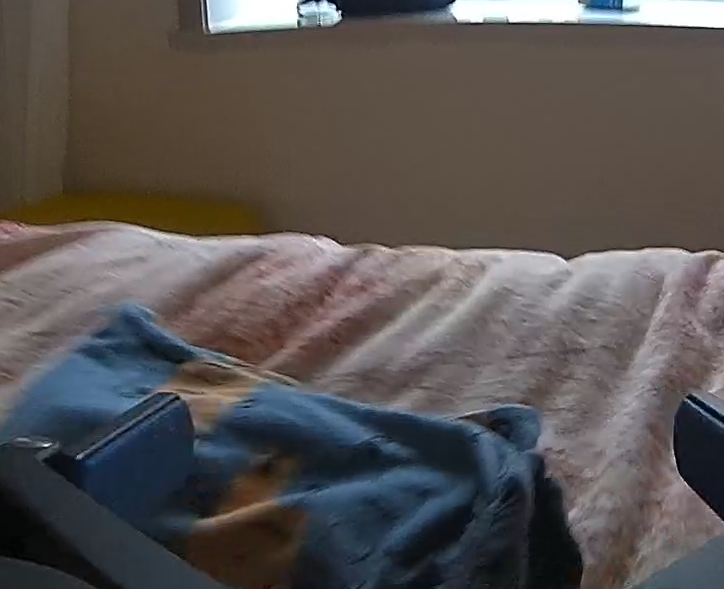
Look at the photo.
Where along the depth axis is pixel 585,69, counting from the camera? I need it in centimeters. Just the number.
151.5
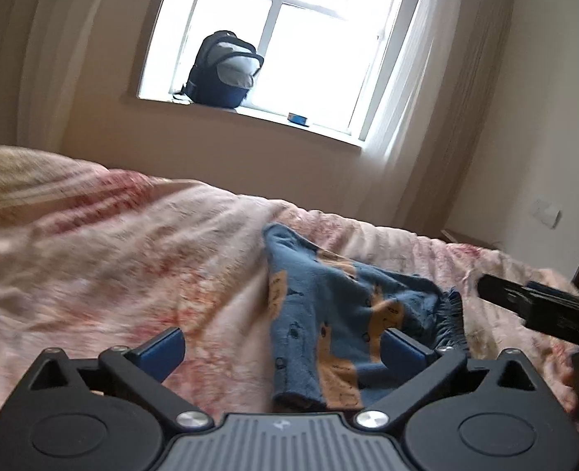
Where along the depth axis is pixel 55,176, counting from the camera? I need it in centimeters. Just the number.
33.8
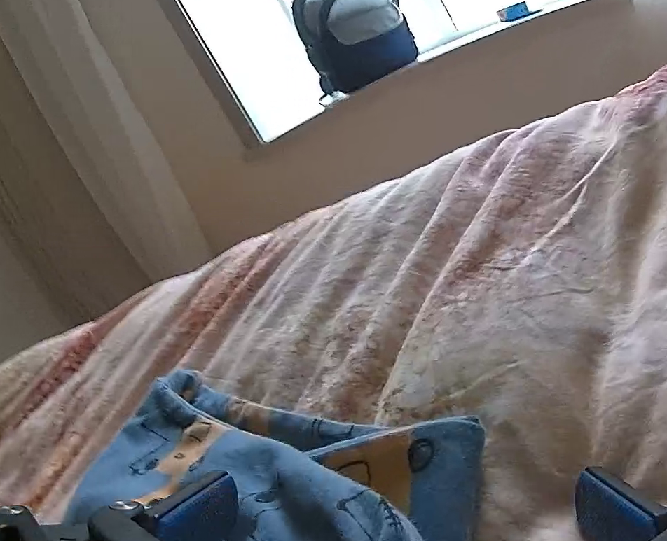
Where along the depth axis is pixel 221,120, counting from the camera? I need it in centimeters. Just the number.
189.9
